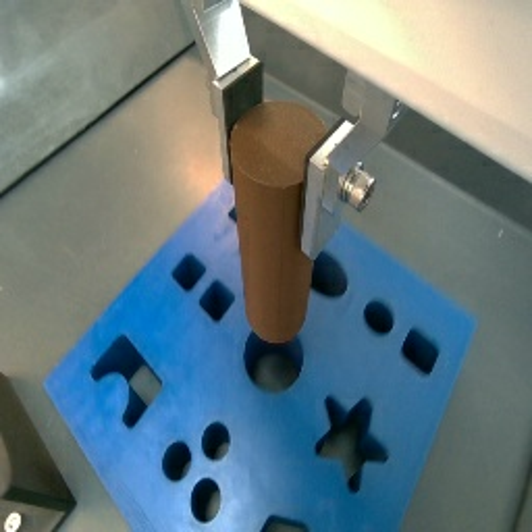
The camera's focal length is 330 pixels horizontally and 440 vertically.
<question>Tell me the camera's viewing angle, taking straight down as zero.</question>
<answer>roughly 34 deg</answer>
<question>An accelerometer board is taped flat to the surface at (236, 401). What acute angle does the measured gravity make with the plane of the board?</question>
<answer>roughly 89 deg</answer>
